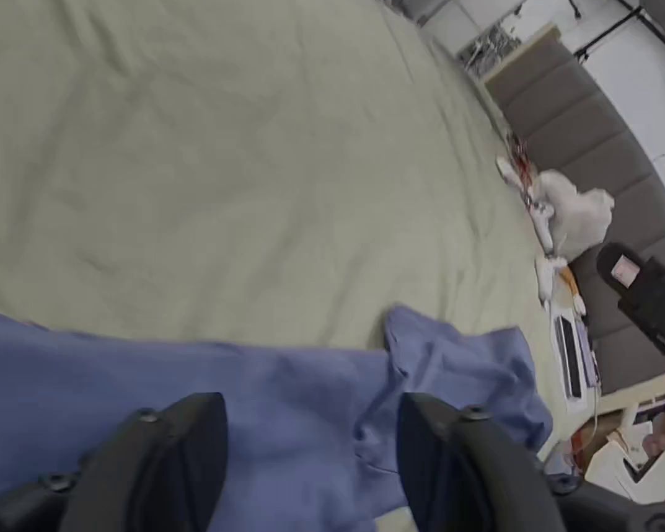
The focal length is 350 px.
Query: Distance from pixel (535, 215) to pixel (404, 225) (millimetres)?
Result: About 576 millimetres, straight-line.
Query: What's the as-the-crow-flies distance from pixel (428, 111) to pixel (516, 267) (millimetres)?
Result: Close to 304 millimetres.
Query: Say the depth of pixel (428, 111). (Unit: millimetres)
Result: About 557 millimetres from the camera.
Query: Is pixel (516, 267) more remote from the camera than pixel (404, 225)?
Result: Yes
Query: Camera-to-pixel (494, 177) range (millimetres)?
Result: I'd say 648 millimetres.
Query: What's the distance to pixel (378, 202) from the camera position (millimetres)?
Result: Maybe 332 millimetres.
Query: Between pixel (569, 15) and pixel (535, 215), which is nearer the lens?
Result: Pixel (535, 215) is in front.
